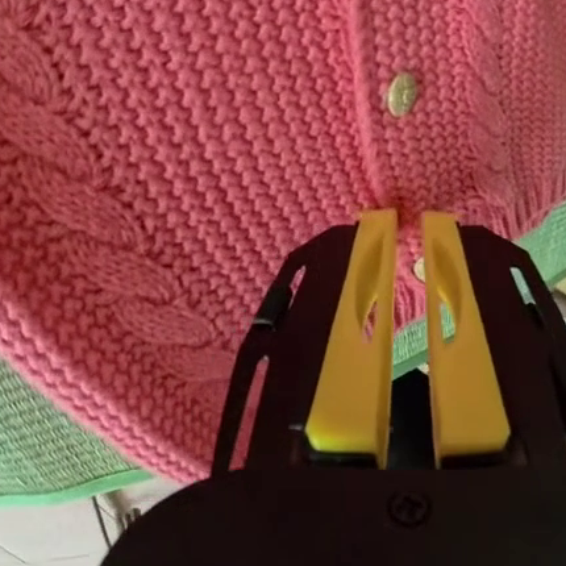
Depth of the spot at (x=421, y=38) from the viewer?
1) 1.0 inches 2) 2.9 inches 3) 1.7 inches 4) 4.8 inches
4
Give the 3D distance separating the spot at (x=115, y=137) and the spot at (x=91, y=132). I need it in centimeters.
0.8 centimeters
